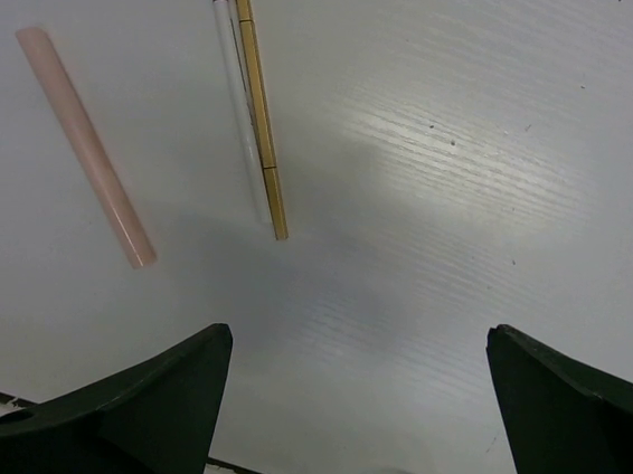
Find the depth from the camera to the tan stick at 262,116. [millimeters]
around 229 mm

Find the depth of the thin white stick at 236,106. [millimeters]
around 230 mm

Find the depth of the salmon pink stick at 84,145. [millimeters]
around 236 mm

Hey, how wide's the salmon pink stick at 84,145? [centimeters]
around 1.6 cm

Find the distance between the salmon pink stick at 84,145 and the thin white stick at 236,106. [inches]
around 3.4 in

